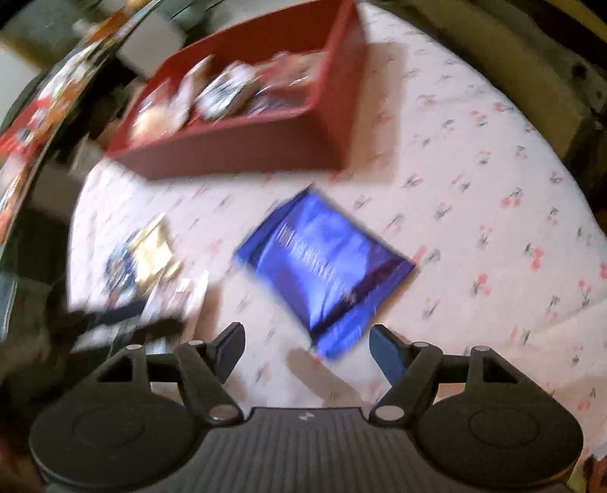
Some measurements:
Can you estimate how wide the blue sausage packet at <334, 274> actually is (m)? approx. 0.070 meters
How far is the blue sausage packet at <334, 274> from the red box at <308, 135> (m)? approx. 0.093 meters
